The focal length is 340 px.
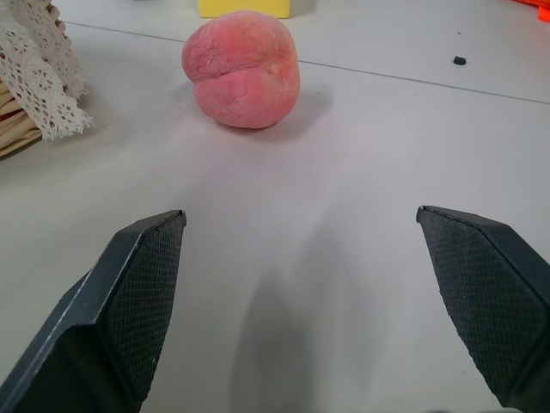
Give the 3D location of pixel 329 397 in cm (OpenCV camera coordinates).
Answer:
(1.9, 6.3, 11.0)

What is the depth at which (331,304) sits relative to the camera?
13.2cm

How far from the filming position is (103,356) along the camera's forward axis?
0.06m

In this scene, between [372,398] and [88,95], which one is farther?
[88,95]

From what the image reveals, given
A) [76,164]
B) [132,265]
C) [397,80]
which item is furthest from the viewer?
[397,80]

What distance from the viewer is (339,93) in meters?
0.25

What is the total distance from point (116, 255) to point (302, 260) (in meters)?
0.09

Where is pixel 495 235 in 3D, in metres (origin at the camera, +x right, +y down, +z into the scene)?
(0.048, 0.006, 0.072)

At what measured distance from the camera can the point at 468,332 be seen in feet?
0.25

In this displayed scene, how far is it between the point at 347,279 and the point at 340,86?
17.0cm

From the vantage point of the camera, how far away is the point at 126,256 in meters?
0.07

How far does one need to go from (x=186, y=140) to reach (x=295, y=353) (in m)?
0.14

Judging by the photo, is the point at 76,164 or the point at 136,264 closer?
the point at 136,264

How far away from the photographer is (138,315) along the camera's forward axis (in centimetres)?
6.8

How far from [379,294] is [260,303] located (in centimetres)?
4.7

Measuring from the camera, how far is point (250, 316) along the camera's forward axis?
0.13m

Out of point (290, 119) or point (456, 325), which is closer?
point (456, 325)

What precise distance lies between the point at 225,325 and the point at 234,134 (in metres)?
0.12

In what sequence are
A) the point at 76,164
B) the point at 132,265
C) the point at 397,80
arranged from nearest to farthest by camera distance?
1. the point at 132,265
2. the point at 76,164
3. the point at 397,80

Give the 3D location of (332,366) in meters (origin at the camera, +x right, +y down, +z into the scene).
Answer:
(0.021, 0.055, 0.117)

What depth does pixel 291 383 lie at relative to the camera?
11.3 centimetres

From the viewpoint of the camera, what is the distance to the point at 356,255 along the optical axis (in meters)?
0.15

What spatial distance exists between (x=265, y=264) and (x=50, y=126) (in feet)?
0.50
